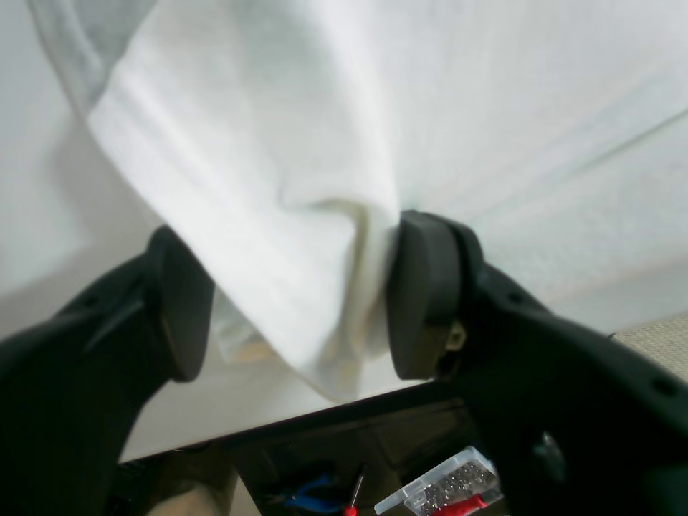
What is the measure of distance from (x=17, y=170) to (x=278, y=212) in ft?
0.291

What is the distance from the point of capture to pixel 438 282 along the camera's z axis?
82mm

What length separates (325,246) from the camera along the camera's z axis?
0.102 meters

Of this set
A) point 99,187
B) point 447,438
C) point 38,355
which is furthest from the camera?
point 447,438

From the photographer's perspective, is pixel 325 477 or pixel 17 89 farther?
pixel 325 477

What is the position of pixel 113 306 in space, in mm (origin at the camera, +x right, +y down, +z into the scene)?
(-45, 10, 73)

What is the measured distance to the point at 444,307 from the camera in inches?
3.23

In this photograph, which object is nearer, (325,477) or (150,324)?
(150,324)

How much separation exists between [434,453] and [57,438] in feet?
1.024

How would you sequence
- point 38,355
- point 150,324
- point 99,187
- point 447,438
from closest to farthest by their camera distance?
point 38,355, point 150,324, point 99,187, point 447,438

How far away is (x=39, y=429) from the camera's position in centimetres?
5.7

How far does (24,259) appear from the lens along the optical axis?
126mm

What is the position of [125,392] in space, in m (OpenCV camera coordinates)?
(-0.044, 0.027, 0.075)

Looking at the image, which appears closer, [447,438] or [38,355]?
[38,355]

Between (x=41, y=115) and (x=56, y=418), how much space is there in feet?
0.307

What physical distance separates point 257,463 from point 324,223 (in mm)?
295

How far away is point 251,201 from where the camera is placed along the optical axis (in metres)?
0.100

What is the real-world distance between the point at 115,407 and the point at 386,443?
282 millimetres

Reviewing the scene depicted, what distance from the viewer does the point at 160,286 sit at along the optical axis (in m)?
0.080

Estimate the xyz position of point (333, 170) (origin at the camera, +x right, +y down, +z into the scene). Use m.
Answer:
(-0.003, -0.022, 0.099)

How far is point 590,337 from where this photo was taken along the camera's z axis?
0.066m

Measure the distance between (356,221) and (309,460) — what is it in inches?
11.17

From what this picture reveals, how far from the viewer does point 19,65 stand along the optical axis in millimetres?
103
